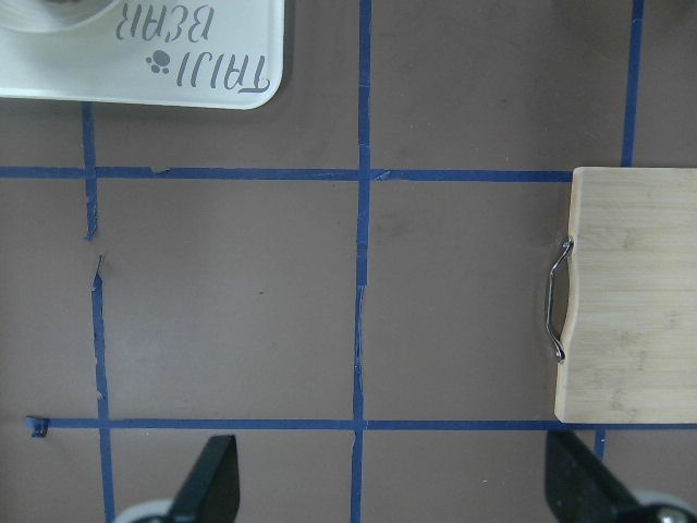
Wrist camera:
1. Quick one: depth of the spot at pixel (624, 25) in inches?
About 17.3 in.
2. The spot at pixel (624, 25) from the spot at pixel (650, 481), distance in inches?
About 17.0 in.
3. What's the 3D distance the spot at pixel (623, 174) to the spot at pixel (291, 384) in inches?
About 14.0 in.
4. Tell me how far into the scene the spot at pixel (411, 74) sits, measured from the camera. In inches, please.
About 17.5 in.
5. Distance of the spot at pixel (403, 329) from camera < 40 in?
Yes.
6. Can you tell how far the spot at pixel (623, 174) is from the camera in inches?
About 17.4 in.
